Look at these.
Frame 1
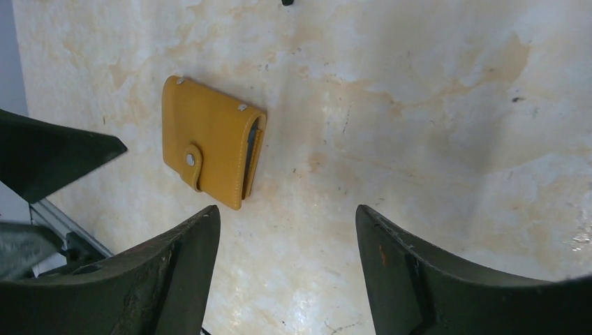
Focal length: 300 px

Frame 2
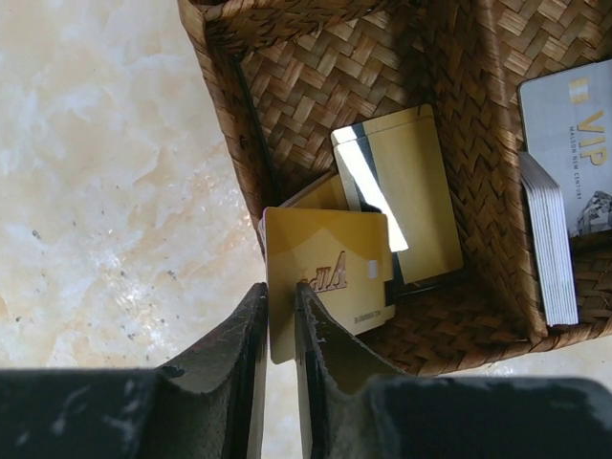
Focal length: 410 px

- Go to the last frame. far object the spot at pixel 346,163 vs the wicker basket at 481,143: The spot at pixel 346,163.
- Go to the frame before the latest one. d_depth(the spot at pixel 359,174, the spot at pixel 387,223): 0.064 meters.
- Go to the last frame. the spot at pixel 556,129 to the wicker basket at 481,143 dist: 0.071 meters.
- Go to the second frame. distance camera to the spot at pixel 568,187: 0.212 meters.
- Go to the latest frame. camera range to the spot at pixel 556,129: 0.206 meters.
